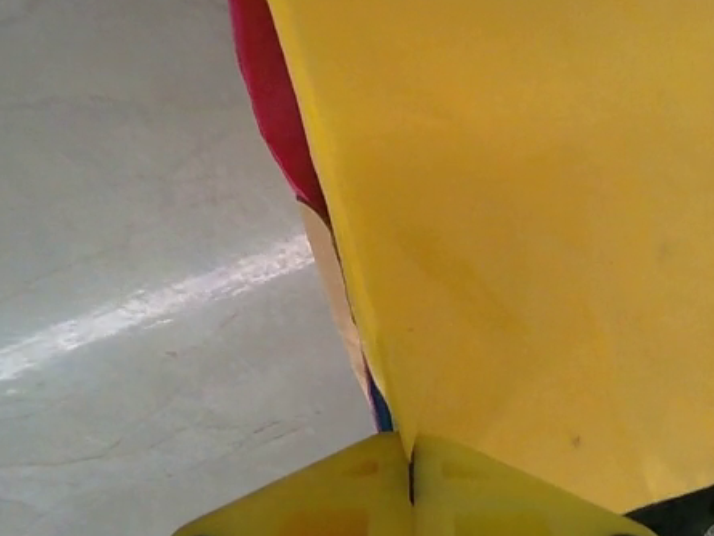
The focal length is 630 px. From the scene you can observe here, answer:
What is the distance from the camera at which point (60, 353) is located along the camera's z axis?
19.4cm

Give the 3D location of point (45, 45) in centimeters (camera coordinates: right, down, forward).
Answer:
(-7.6, -5.5, 15.6)

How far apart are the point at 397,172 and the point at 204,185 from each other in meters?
0.056

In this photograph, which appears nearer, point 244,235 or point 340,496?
point 340,496

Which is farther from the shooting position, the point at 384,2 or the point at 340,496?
the point at 384,2

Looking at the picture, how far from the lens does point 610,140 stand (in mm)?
170

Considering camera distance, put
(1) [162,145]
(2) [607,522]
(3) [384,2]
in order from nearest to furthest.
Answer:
(2) [607,522]
(3) [384,2]
(1) [162,145]

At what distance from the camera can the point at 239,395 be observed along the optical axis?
21.2 centimetres

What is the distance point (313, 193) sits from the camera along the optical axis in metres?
0.138

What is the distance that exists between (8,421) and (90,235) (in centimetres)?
6.8

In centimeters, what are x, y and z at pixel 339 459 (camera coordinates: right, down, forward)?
(-0.2, 2.5, 8.3)

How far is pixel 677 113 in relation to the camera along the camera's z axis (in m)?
0.172

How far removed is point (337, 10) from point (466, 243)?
68mm

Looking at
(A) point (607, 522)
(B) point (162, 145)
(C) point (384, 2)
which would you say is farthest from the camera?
(B) point (162, 145)

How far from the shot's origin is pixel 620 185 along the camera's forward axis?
175 mm

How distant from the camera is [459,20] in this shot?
0.153 m

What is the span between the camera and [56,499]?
0.218m

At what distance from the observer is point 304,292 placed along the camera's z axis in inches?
7.83

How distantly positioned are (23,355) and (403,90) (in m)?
0.135

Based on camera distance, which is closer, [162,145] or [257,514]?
[257,514]

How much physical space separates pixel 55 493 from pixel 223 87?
0.145 metres

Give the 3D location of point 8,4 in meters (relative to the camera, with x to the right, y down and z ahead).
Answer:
(-0.082, -0.063, 0.151)

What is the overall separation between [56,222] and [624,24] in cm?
16.3
